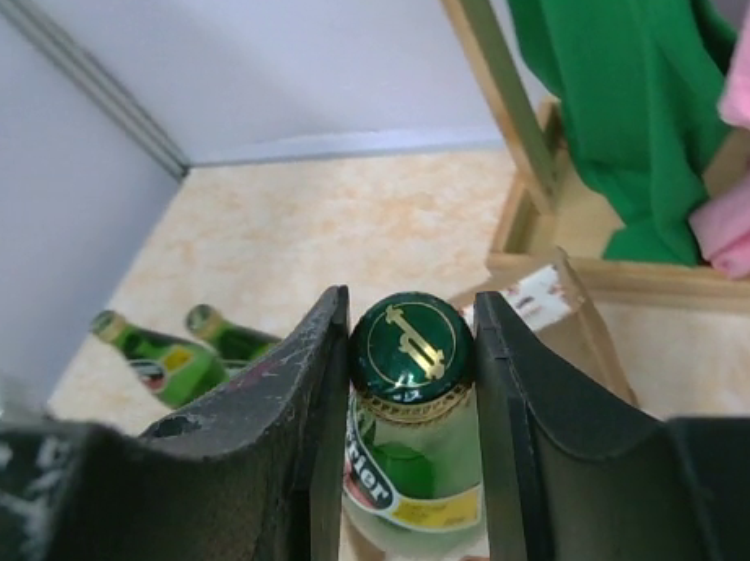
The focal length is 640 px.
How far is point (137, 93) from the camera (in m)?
0.979
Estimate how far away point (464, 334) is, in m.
0.137
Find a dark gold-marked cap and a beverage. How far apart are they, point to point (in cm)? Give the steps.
Dark gold-marked cap: pixel (410, 342), depth ≈ 13.4 cm
Beverage: pixel (414, 501), depth ≈ 15.1 cm
Gap in the image plane ≈ 4.2 cm
Depth gap = 15.1 - 13.4 = 1.7 cm
Total distance = sqrt(gap in the image plane^2 + depth gap^2) = sqrt(4.2^2 + 1.7^2) = 4.5 cm
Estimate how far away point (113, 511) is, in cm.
3.5
